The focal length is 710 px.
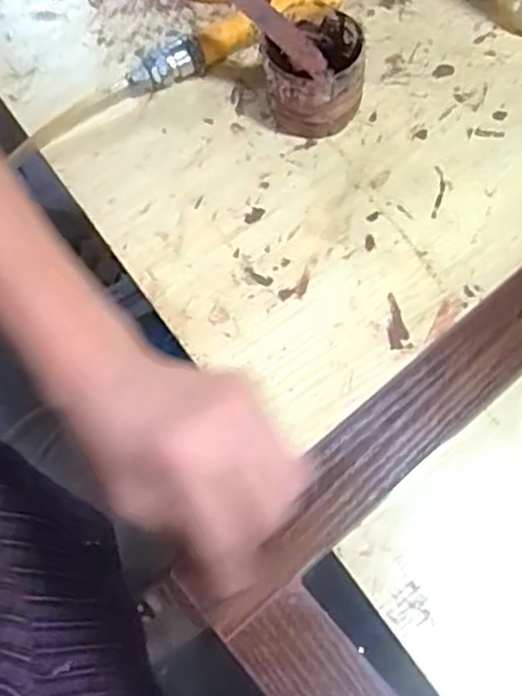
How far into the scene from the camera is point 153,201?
0.47 metres

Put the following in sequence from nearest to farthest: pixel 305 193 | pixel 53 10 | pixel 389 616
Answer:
pixel 389 616
pixel 305 193
pixel 53 10

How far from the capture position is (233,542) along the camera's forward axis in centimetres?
30.6

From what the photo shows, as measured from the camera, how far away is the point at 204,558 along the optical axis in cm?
30.8

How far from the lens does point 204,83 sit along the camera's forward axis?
50.9 cm

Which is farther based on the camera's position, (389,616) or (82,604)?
(82,604)

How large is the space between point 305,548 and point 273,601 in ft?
0.10

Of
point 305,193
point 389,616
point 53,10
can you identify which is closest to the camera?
point 389,616

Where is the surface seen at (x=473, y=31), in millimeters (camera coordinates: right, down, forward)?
(152, -221, 504)

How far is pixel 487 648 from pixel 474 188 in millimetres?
277

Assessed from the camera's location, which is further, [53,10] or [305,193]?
[53,10]

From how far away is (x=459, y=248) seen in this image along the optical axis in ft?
1.43

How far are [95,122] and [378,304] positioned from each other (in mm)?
239

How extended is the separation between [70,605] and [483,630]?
372mm

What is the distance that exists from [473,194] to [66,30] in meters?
0.32

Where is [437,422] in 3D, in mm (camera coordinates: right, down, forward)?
(96, 41, 373)

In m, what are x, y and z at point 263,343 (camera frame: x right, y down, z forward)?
(0.003, -0.001, 0.421)

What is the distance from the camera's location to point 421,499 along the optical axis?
0.37 meters

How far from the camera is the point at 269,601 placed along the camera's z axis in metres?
0.34

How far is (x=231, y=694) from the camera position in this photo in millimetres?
1126

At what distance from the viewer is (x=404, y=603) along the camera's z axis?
1.149 ft

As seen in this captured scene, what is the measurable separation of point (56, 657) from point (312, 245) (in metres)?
0.38
